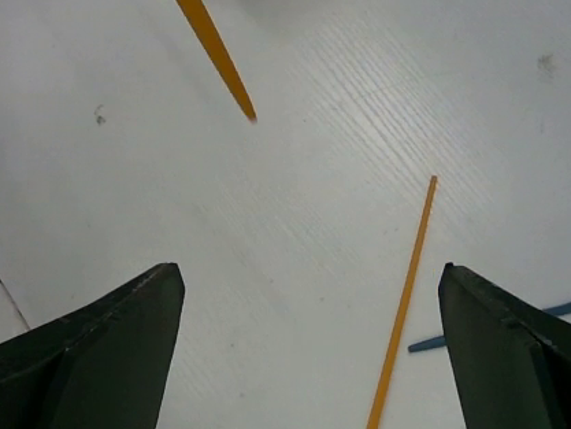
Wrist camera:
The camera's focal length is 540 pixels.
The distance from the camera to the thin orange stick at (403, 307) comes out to 0.382 meters.
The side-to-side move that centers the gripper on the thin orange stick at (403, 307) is 0.067 meters to the right.
